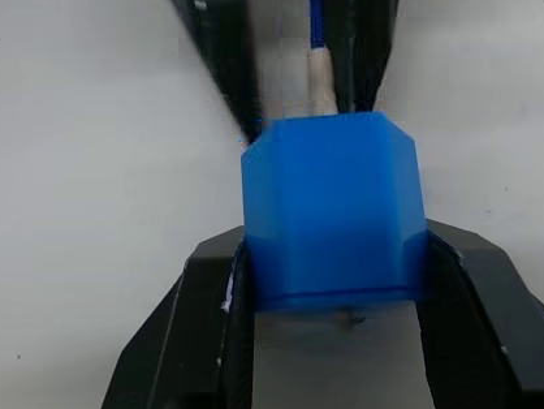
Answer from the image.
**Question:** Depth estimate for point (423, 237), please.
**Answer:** 8.3 cm

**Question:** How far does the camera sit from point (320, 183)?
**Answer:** 7.9 cm

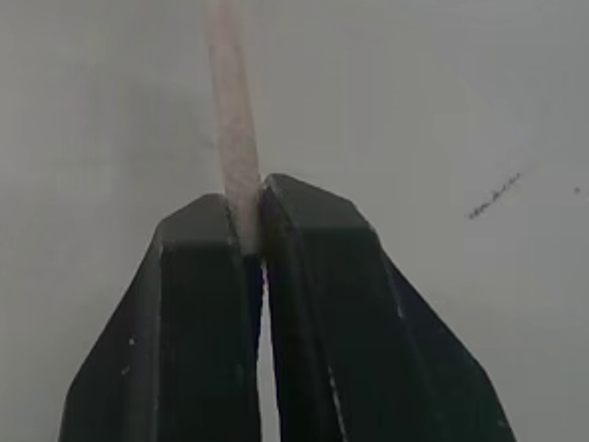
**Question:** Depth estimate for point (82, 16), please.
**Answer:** 15.7 cm

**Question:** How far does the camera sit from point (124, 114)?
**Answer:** 14.8 cm

